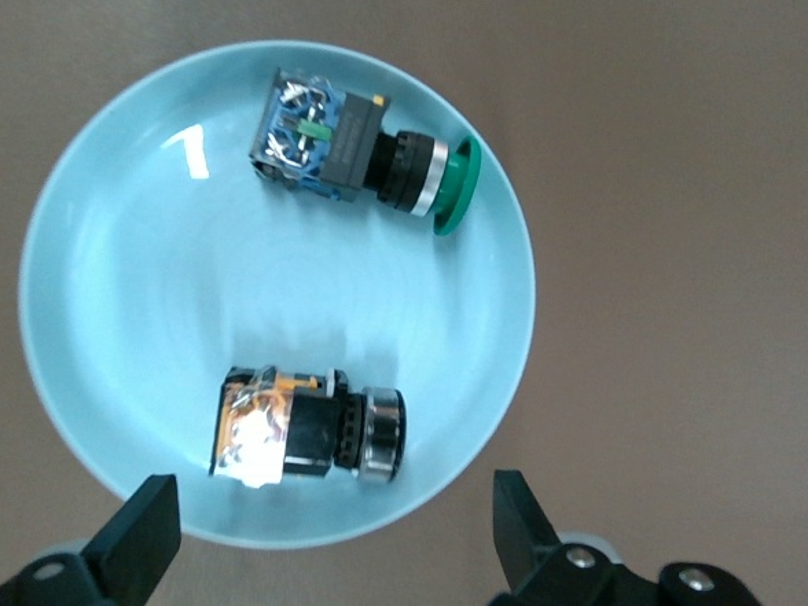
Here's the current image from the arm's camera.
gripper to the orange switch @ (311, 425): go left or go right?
left

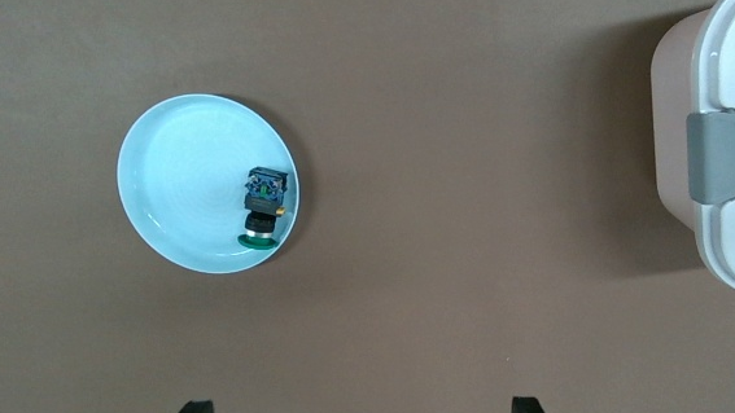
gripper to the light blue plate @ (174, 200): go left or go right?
left

